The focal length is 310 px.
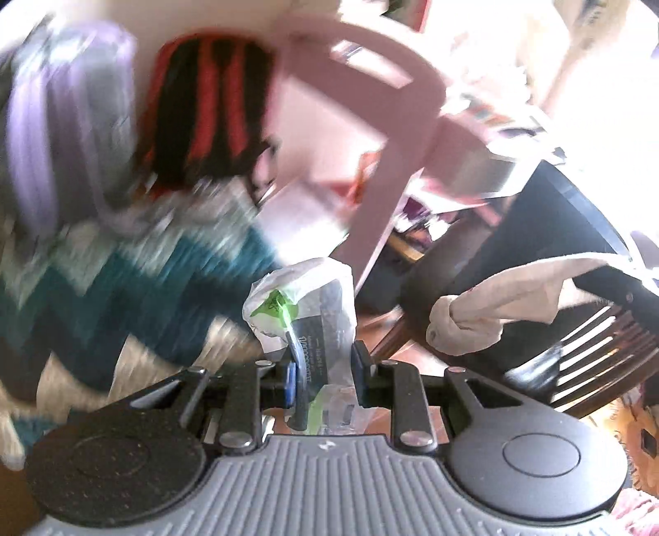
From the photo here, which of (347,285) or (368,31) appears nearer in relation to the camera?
(347,285)

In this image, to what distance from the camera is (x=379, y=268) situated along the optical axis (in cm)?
93.8

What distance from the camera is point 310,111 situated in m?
0.770

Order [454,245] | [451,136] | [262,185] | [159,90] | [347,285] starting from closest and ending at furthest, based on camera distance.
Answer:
[347,285] < [451,136] < [159,90] < [454,245] < [262,185]

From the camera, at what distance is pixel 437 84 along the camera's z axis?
29.5 cm

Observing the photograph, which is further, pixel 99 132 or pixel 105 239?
pixel 105 239

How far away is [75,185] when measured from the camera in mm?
349

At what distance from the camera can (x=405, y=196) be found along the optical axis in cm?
41.7

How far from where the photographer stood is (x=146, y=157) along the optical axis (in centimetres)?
52.0

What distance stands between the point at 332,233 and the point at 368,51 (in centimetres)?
52.2

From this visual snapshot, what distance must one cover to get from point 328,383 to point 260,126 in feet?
2.104

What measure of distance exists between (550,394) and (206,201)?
831 millimetres

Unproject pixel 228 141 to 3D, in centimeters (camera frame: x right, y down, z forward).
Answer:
(-20.7, -29.5, 59.9)

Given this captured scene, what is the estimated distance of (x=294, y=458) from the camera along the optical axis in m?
0.054

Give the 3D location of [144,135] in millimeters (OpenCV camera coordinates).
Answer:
(-370, -291, 505)

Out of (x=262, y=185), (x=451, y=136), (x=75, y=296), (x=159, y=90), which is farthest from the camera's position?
(x=262, y=185)

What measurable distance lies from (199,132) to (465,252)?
613 millimetres

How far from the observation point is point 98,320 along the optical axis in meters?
0.389

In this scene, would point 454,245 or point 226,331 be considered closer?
point 226,331

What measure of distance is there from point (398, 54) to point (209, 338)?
0.488 metres

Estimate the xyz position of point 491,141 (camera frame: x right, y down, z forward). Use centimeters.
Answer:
(20.3, -16.5, 30.6)

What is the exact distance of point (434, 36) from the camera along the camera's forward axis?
0.500 metres

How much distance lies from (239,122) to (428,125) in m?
0.430
